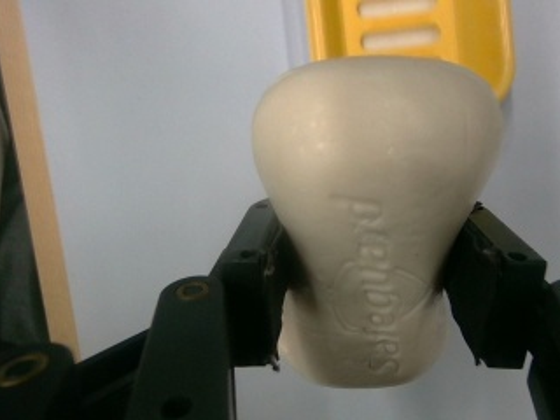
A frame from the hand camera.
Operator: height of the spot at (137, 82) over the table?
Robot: 0.0 cm.
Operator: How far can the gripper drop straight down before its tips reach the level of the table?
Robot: 10.7 cm.
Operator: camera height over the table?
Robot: 21.9 cm.
